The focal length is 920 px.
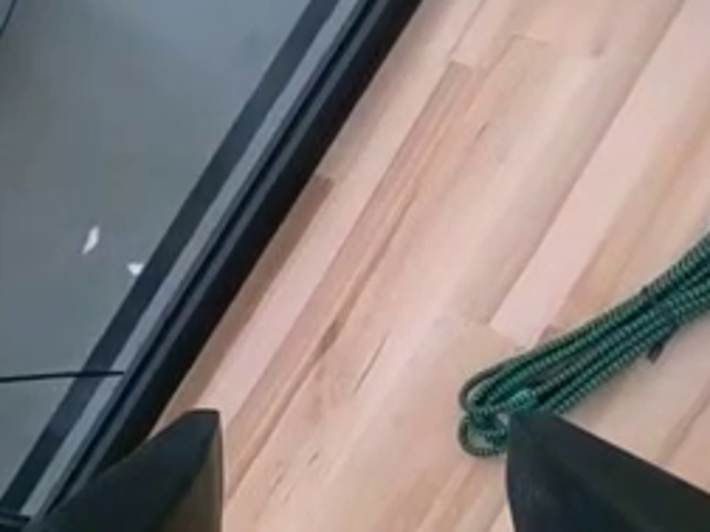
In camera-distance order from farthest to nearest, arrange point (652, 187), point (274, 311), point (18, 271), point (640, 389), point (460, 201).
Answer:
point (18, 271) > point (274, 311) > point (460, 201) > point (652, 187) > point (640, 389)

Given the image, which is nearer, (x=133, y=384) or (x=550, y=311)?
(x=550, y=311)

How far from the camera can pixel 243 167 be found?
1560mm

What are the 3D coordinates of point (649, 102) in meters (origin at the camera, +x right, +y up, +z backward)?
(0.119, 0.066, -0.382)

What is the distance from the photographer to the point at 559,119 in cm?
40.2

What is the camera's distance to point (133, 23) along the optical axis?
2156mm

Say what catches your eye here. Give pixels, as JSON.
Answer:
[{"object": "green cable", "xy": [677, 305]}]

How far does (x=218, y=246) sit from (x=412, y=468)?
15.8 centimetres

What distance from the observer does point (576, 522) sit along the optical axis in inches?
3.40

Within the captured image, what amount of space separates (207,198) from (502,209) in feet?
4.723

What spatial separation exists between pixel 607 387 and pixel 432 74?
0.183m

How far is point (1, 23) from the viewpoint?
8.238 ft

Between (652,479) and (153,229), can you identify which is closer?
(652,479)

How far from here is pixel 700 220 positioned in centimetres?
35.2

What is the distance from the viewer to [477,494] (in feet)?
1.167

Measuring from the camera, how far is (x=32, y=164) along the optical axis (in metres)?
2.161

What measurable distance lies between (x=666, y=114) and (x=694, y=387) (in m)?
0.114

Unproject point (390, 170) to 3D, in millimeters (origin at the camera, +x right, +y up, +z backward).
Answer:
(16, 46, -442)
